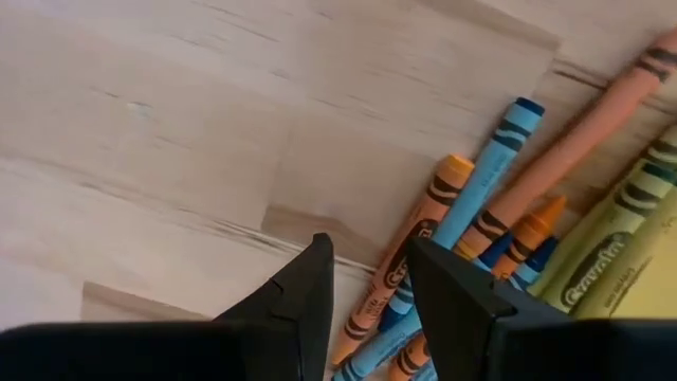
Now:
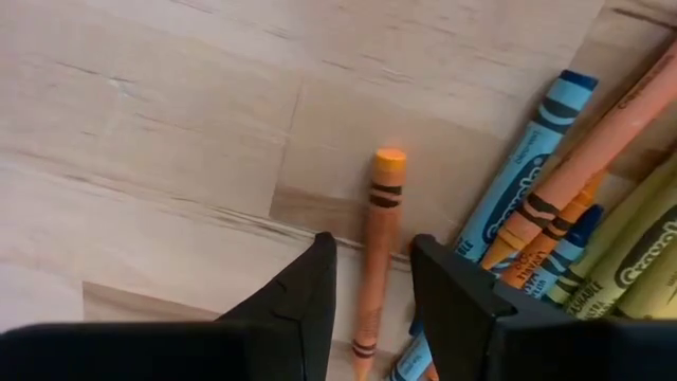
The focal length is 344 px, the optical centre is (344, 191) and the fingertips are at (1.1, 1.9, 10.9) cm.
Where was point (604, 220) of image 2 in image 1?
[554, 247]
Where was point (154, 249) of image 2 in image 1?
[154, 254]
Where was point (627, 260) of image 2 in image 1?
[571, 283]
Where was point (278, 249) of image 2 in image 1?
[267, 259]
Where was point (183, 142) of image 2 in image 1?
[188, 160]
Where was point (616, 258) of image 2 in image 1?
[562, 281]
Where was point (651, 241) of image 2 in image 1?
[589, 266]
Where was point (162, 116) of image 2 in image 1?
[171, 137]
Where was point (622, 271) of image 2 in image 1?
[566, 292]
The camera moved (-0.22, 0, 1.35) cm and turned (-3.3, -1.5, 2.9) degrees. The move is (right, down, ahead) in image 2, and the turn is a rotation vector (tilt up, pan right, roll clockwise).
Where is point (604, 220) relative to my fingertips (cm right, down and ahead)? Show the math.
Match in image 1: (554, 247)
Lens distortion: small
Without the rotation = (554, 247) rotated by (3.3, 1.5, -2.9) degrees = (567, 217)
Disparity in x = 567 - 604 = -37 px
Pixels from centre = 567 - 344 = 223 px
Depth = (focal length * move right - pixels from centre * move ahead) / disparity = (344 * (-0.22) - 223 * 1.35) / (-37) = (-75.68 - 301.05) / (-37) = -376.73 / (-37) = 10.2 cm
Right of the camera = (x - centre x) * depth / focal length = (604 - 344) * 10.2 / 344 = 7.7 cm
Down from the camera = (y - centre y) * depth / focal length = (220 - 191) * 10.2 / 344 = 0.9 cm
From the fingertips = (right, down, depth) - fingertips = (7.7, 0.9, 10.2) - (1.1, 1.9, 10.9) = (6.6, -1.0, -0.7) cm
If I closed now, would that point be between the fingertips? no
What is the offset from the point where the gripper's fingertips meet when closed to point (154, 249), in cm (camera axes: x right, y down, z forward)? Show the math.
Match in image 1: (154, 254)
Lens distortion: small
Without the rotation = (154, 254) rotated by (3.3, 1.5, -2.9) degrees = (170, 242)
Disparity in x = 170 - 154 = 16 px
Pixels from centre = 170 - 344 = -174 px
Depth = (focal length * move right - pixels from centre * move ahead) / disparity = (344 * (-0.22) - (-174) * 1.35) / 16 = (-75.68 - (-234.9)) / 16 = 159.22 / 16 = 10.0 cm
Right of the camera = (x - centre x) * depth / focal length = (154 - 344) * 10.0 / 344 = -5.5 cm
Down from the camera = (y - centre y) * depth / focal length = (249 - 191) * 10.0 / 344 = 1.7 cm
From the fingertips = (right, down, depth) - fingertips = (-5.5, 1.7, 10.0) - (1.1, 1.9, 10.9) = (-6.6, -0.2, -0.9) cm
If I closed now, would that point be between the fingertips? no
